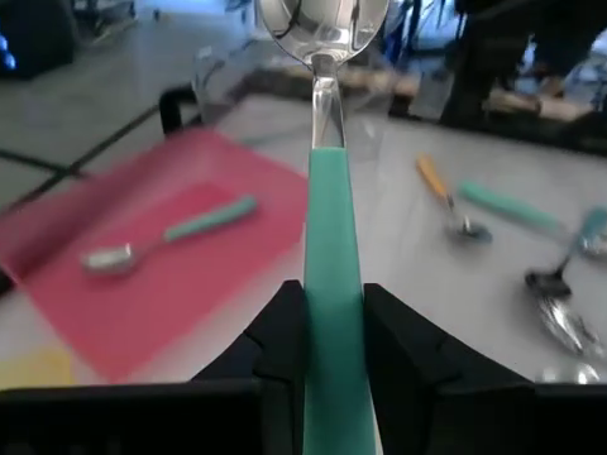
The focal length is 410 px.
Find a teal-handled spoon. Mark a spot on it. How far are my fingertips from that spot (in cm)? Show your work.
Where the fingertips would meet: pixel (334, 303), depth: about 11.0 cm
Teal-handled spoon: pixel (113, 259), depth: about 38.5 cm
Ahead = object depth - fingertip depth = 38.5 - 11.0 = 27.5 cm
Right of the fingertips: about -18.3 cm
Down from the fingertips: about 0.8 cm
Total distance = sqrt(ahead^2 + right^2 + down^2) = sqrt(27.5^2 + (-18.3)^2 + 0.8^2) = 33.0 cm
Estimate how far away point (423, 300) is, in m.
0.375
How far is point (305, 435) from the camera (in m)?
0.087
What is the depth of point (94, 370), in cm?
32.0
